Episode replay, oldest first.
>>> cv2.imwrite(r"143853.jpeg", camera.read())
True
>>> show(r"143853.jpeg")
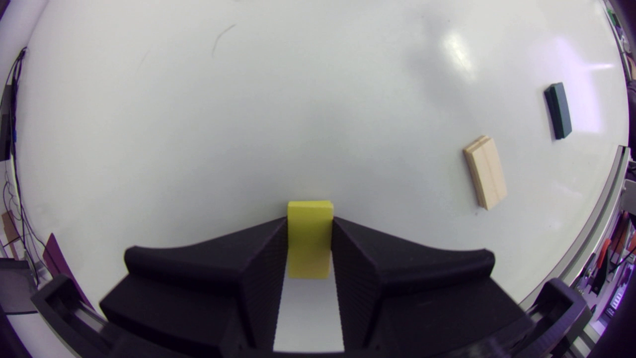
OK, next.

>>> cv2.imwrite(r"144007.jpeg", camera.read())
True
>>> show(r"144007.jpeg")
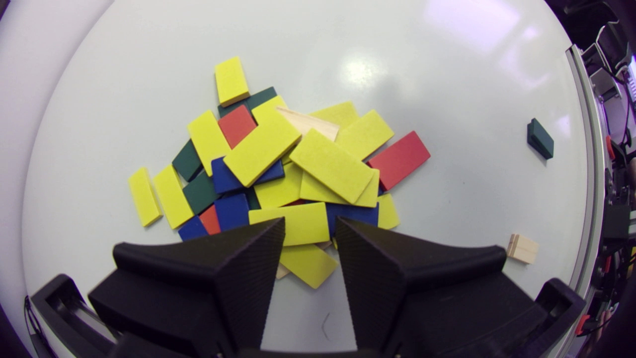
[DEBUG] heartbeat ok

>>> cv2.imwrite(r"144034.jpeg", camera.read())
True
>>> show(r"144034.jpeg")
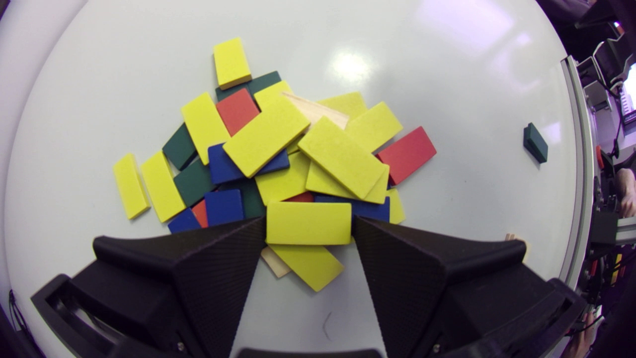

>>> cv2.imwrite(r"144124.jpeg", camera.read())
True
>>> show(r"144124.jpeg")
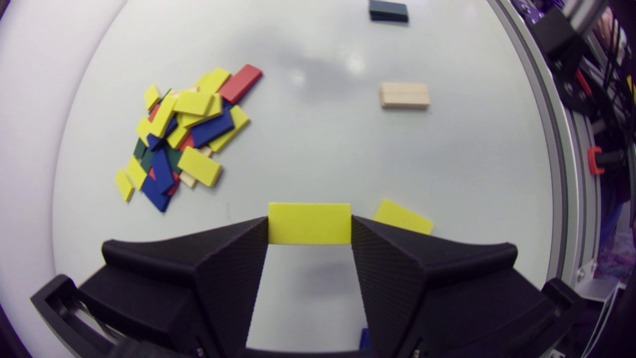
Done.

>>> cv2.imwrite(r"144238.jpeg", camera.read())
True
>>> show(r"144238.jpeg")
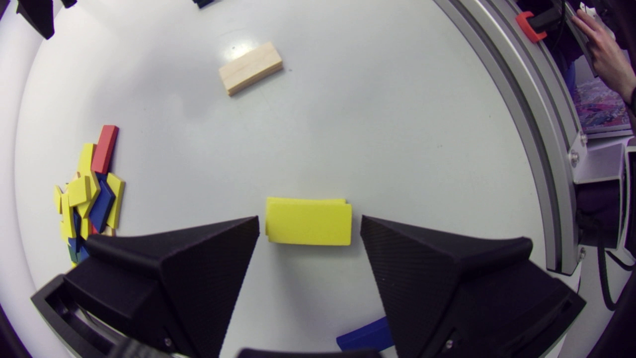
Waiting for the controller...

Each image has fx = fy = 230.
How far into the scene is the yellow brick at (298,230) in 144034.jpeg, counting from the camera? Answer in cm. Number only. 12
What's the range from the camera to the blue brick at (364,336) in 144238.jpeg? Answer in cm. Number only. 11
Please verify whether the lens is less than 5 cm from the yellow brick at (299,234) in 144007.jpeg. nope
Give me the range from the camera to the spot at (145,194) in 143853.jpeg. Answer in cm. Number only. 13
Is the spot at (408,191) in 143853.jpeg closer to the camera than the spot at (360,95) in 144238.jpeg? yep
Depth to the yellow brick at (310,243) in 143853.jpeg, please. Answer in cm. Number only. 13
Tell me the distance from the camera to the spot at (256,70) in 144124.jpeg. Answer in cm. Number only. 20
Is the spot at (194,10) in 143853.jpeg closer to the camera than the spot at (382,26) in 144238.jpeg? yep
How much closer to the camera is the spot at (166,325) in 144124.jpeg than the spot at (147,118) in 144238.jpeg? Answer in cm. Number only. 10
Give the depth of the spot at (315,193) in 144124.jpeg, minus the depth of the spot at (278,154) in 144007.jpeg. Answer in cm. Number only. 5
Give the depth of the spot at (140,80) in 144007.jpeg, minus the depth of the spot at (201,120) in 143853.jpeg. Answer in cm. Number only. 5
